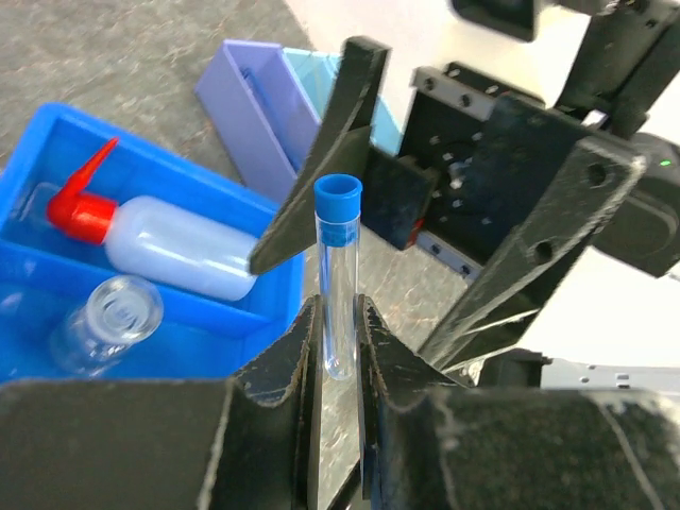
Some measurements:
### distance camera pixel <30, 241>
That's 28.3 centimeters.

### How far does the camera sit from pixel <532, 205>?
17.7 centimeters.

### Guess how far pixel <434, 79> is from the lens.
Pixel <434, 79> sits about 18.9 centimeters away.

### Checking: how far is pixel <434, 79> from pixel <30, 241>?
Approximately 28.3 centimeters.

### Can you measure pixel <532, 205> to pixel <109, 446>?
It comes to 17.9 centimeters.

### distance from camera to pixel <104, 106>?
About 36.7 centimeters.

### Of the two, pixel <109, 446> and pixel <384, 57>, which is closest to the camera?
I'd say pixel <109, 446>.

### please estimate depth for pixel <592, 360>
Pixel <592, 360> sits about 68.0 centimeters away.

